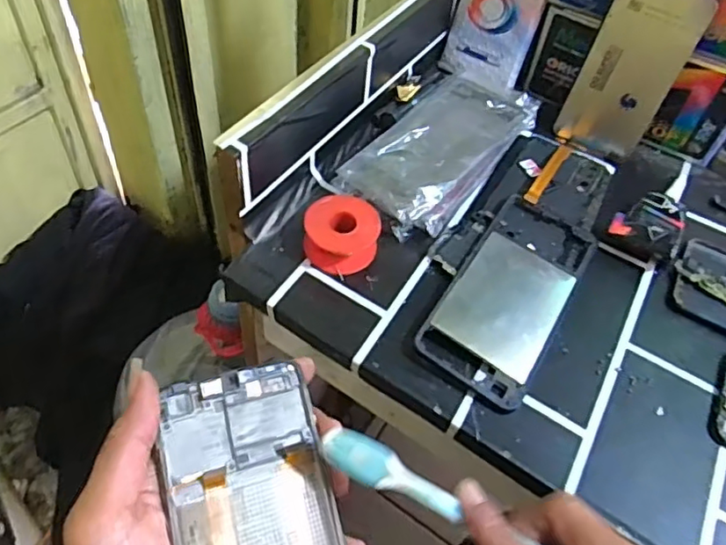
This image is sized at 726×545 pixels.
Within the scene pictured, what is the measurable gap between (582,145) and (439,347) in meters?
0.26

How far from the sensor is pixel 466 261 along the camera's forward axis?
17.08 inches

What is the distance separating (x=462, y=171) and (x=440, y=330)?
0.14 m

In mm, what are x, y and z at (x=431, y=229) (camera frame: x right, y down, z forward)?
(50, -34, 442)

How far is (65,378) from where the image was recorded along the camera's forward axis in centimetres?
96.6

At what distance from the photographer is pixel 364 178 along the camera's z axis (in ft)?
1.45

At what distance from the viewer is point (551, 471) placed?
36.8cm

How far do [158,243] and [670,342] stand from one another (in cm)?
83.9

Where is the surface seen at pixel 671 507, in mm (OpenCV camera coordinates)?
(170, 126, 361)

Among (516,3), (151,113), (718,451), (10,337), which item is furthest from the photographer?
(10,337)

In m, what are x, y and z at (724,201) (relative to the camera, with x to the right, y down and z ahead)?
(0.302, -0.063, 0.504)

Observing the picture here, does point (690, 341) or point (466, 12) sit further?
point (466, 12)

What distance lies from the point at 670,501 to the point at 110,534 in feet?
0.97

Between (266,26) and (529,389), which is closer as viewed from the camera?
(529,389)

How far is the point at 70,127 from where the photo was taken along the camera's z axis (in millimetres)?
917

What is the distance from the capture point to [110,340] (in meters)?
0.96

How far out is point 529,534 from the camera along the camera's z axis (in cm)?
29.3

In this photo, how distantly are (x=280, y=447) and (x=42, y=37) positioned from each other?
2.573ft

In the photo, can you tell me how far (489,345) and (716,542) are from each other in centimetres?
15.2

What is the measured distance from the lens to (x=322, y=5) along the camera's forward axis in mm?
975

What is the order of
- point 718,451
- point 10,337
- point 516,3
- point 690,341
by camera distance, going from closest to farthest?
point 718,451, point 690,341, point 516,3, point 10,337

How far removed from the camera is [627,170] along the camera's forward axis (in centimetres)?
51.3
